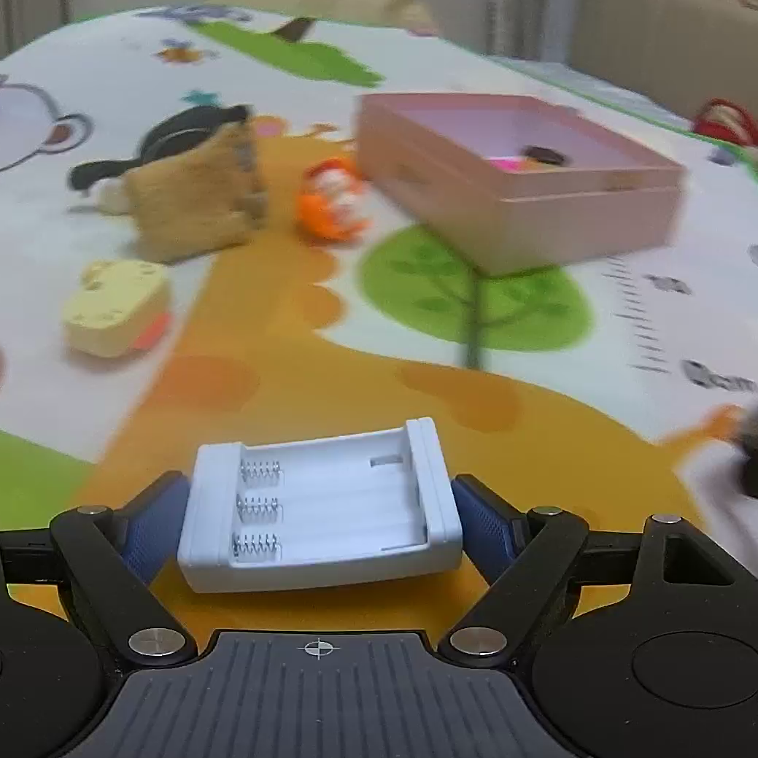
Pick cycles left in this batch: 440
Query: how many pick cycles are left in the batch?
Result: 440 pick cycles
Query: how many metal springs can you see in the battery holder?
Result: There are three springs visible in it.
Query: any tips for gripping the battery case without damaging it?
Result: Hold it by its outer plastic walls with light force and keep the fingers off the springs.
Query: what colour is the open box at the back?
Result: The open box is pink.
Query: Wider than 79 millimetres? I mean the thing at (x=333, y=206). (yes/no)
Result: no
